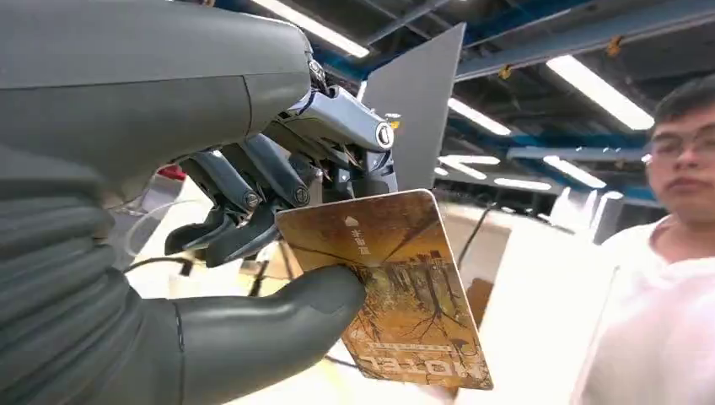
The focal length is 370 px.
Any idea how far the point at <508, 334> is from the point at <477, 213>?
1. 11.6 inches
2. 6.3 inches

2. 6.3 inches

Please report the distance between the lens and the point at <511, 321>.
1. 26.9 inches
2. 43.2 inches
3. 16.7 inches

3. 16.7 inches

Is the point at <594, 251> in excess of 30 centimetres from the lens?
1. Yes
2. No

1. Yes

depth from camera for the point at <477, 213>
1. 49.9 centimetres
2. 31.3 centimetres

1. 49.9 centimetres

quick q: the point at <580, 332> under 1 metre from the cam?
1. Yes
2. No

1. Yes

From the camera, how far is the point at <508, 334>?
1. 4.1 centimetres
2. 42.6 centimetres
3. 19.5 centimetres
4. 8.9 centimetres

2. 42.6 centimetres

